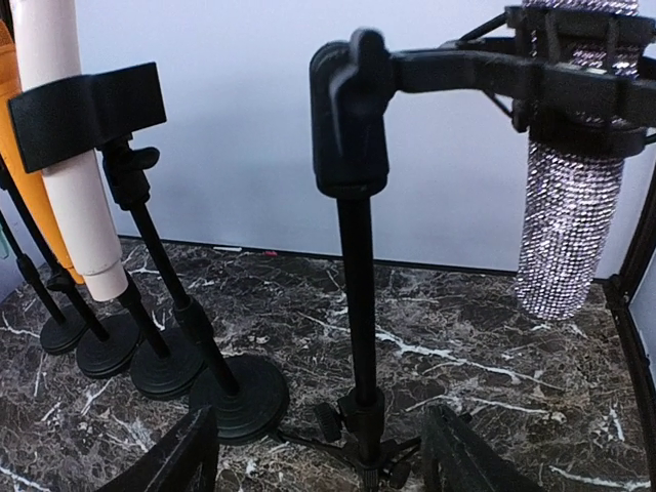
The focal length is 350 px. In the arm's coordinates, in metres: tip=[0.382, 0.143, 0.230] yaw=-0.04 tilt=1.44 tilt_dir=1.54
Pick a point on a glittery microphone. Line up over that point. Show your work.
Glittery microphone: at (572, 189)
Where the gripper would land: below the image
Offset right in the image ≈ 0.092 m
Offset up in the image ≈ 0.041 m
Image right, in the arm's axes = (cos(yaw), sin(yaw)) = (cos(-0.04), sin(-0.04)) = (0.999, -0.040)
Image up, in the arm's axes = (-sin(yaw), cos(yaw)) = (0.040, 0.999)
Move = offset right × image right + offset up × image up = 0.092 × (0.999, -0.040) + 0.041 × (0.040, 0.999) = (0.094, 0.037) m
Target = tip + move = (0.382, 0.143) + (0.094, 0.037) = (0.476, 0.180) m
Length of the move = √(0.094² + 0.037²) = 0.101 m
Lined up to begin with (within 0.02 m)? 0.101 ≥ 0.02, so no
